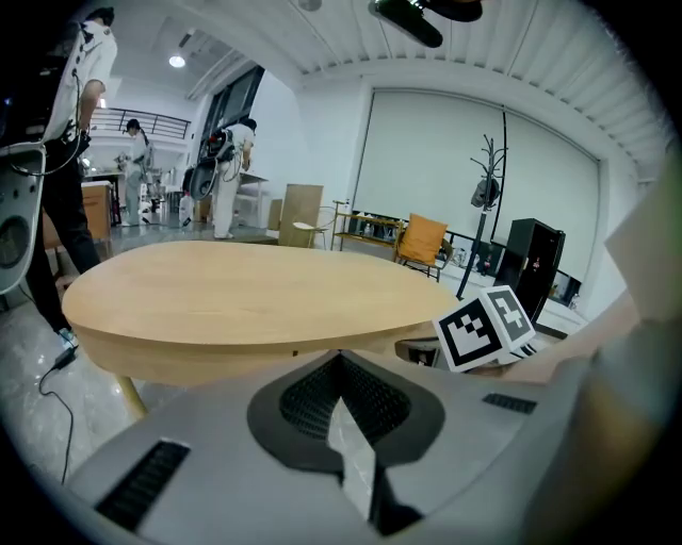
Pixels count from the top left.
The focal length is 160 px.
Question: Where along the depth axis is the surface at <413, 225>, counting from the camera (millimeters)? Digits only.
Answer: 1531

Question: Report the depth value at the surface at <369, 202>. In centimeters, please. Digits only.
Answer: 198.7

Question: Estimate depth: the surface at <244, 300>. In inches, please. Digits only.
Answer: 8.8

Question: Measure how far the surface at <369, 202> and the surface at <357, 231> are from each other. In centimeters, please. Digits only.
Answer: 59.4

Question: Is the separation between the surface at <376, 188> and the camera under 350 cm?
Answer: Yes.

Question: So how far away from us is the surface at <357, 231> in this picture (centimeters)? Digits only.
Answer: 251.1

